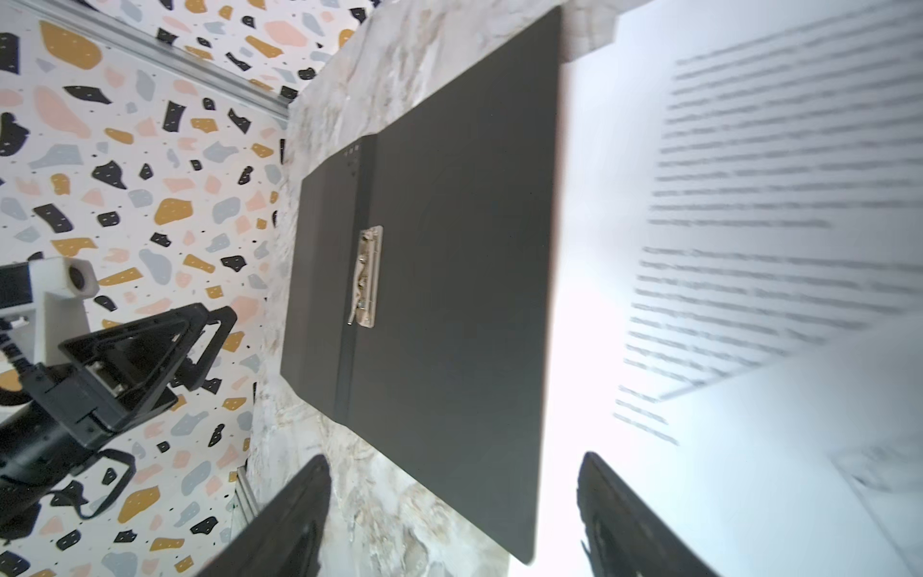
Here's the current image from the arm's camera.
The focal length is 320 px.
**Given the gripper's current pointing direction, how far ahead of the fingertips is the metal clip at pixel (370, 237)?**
268 mm.

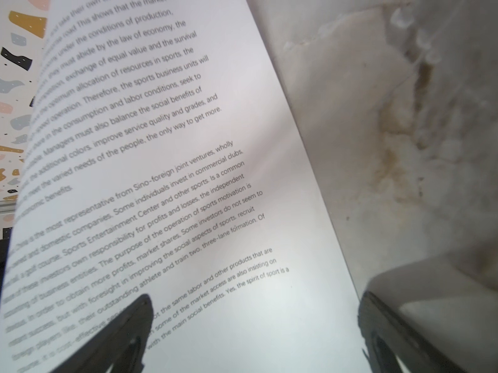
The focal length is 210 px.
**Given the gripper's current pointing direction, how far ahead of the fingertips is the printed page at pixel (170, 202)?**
46 mm.

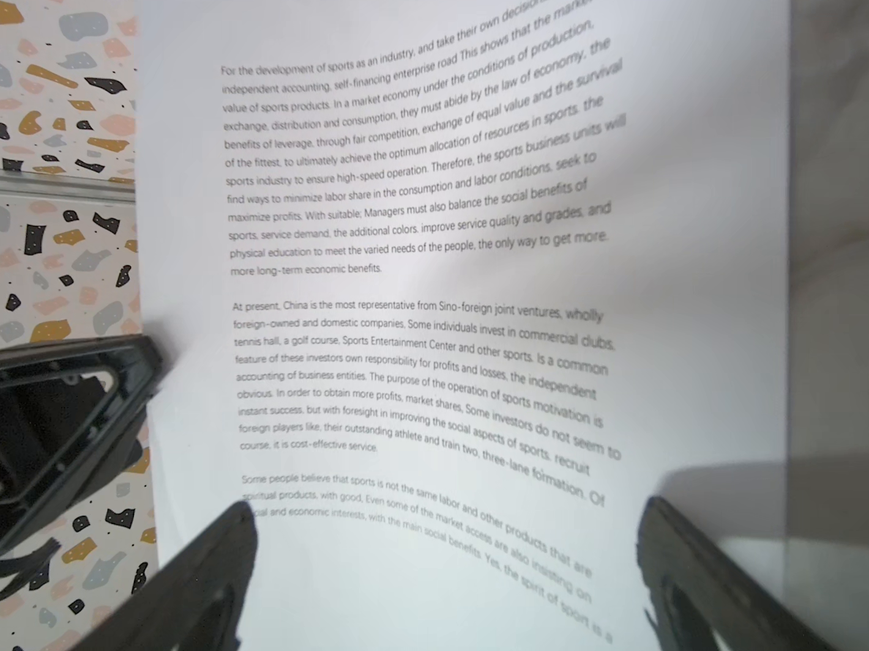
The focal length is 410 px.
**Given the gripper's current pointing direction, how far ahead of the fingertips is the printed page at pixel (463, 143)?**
78 mm.

